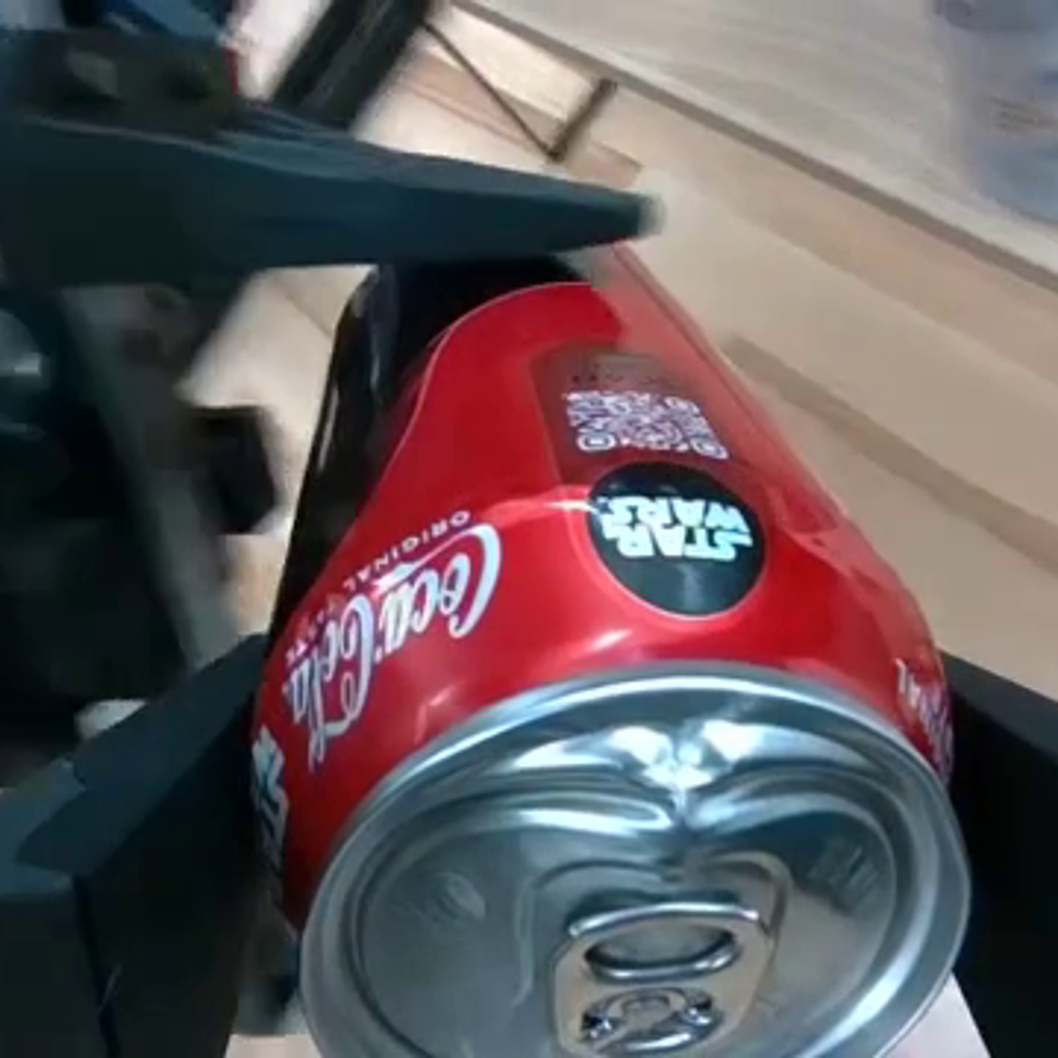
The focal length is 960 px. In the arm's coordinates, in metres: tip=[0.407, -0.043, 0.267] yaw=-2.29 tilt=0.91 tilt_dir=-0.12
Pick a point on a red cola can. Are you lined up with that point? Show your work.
Red cola can: at (601, 730)
Spot straight below the gripper: (607, 686)
Gap right in the picture ≈ 0.023 m
Gap up in the picture ≈ -0.011 m
Picture right, in the arm's axes = (cos(yaw), sin(yaw)) = (cos(-2.29), sin(-2.29)) = (-0.659, -0.752)
Picture up, in the arm's axes = (-sin(yaw), cos(yaw)) = (0.752, -0.659)
Move = gap right × picture right + gap up × picture up = 0.023 × (-0.659, -0.752) + (-0.011) × (0.752, -0.659) = (-0.023, -0.010) m
Target = tip + move = (0.407, -0.043) + (-0.023, -0.010) = (0.384, -0.053) m
Length of the move = √((-0.023)² + (-0.010)²) = 0.025 m
Lined up (within 0.02 m)? 0.025 ≥ 0.02, so no
